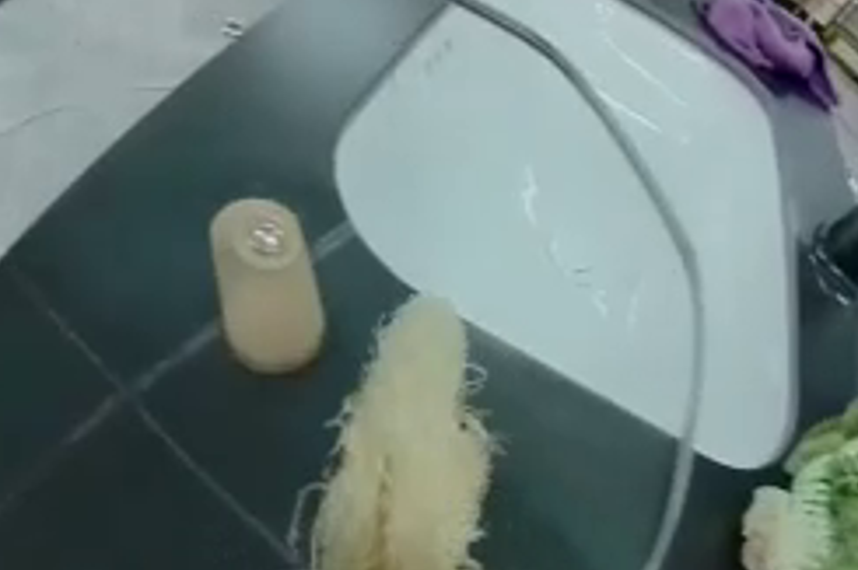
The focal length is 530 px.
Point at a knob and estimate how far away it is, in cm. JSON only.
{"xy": [264, 288], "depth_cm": 18.4}
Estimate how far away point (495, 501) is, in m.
0.196
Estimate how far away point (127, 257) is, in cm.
20.1
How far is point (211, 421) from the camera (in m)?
0.181
